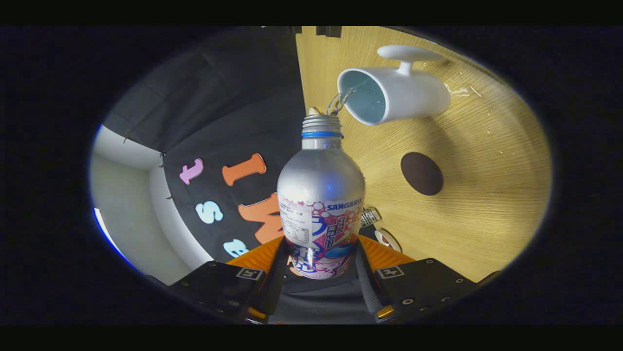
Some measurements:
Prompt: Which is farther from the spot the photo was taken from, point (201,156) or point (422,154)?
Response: Point (201,156)

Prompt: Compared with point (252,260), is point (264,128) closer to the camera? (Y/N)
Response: N

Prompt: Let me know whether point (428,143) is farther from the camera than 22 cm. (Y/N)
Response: N

